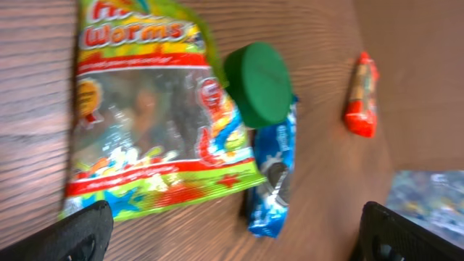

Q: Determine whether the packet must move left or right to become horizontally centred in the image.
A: Right
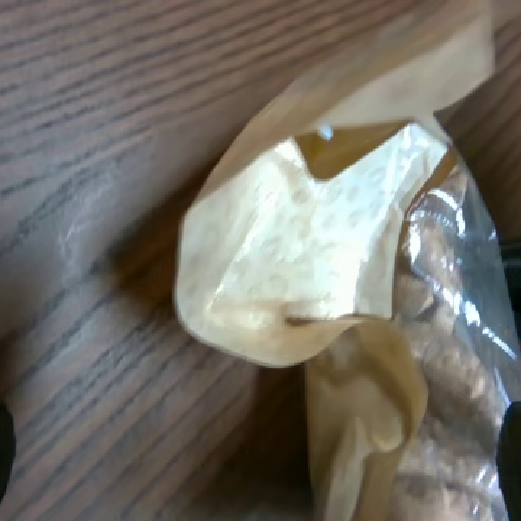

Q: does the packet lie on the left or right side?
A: Right
